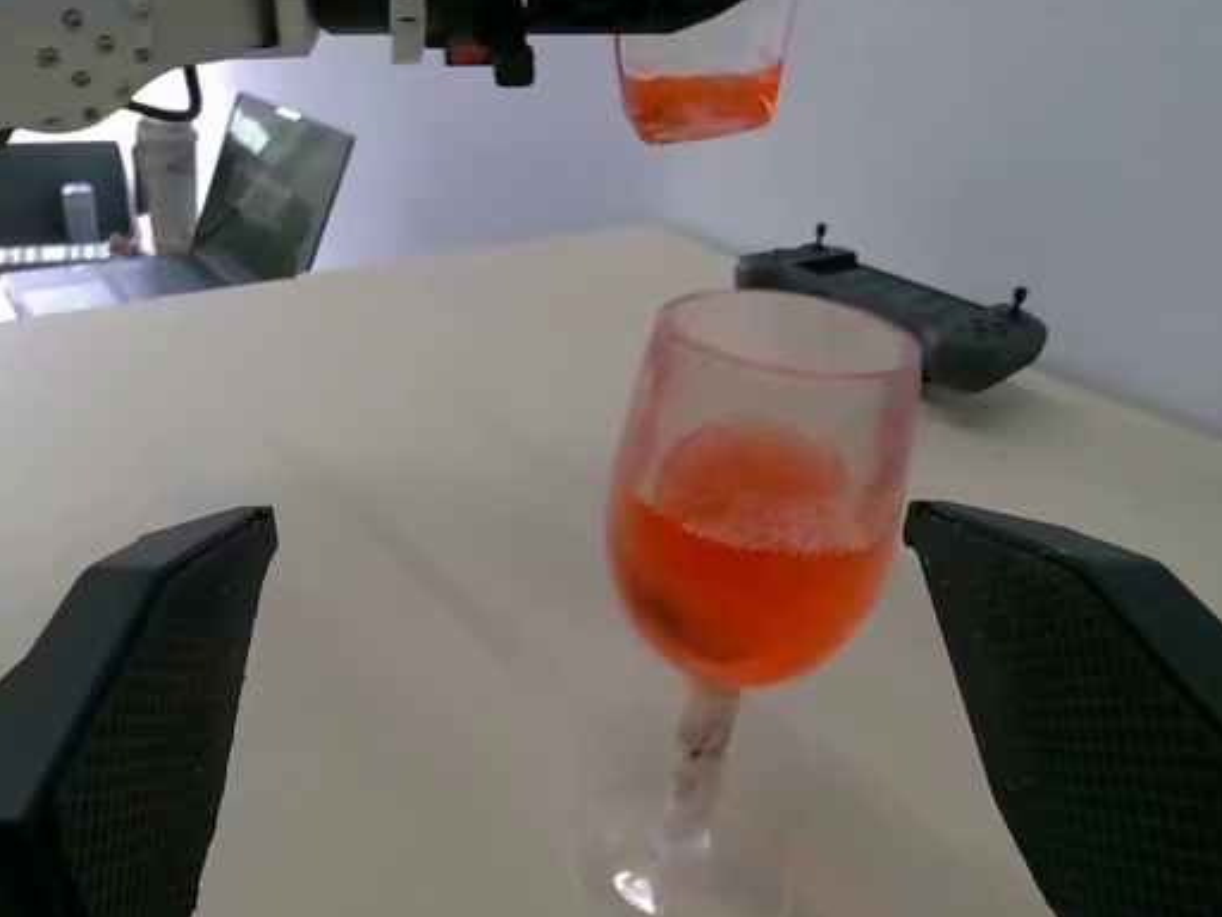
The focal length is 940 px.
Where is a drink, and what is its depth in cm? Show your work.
Position in the image: (753, 567)
Opposite edges: (646, 637), (846, 474)
Size in pixels = √((846 − 646)² + (637 − 474)²) = 258 px
Actual size ≈ 5.9 cm
Distance from the camera = focal length × actual size / size in pixels = 940 × 5.9 / 258 = 21.5 cm
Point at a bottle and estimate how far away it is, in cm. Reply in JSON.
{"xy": [705, 82], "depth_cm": 31.5}
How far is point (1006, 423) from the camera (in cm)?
58.5
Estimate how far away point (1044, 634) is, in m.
0.079
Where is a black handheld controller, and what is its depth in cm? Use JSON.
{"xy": [974, 345], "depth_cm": 55.1}
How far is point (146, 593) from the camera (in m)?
0.073
